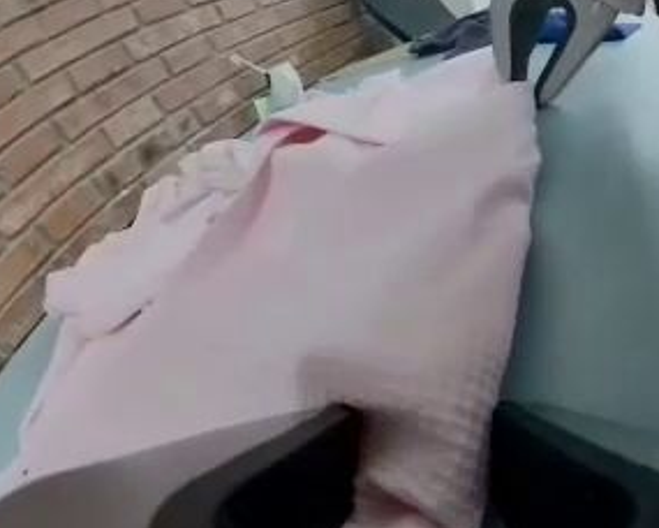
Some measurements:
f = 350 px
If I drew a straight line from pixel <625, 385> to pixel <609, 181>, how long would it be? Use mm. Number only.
120
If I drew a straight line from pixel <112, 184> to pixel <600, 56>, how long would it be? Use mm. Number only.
760
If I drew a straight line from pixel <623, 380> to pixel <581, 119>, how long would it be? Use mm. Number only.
208
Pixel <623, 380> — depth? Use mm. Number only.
83
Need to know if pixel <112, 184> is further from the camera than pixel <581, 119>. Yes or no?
yes
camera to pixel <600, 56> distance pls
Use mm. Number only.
264
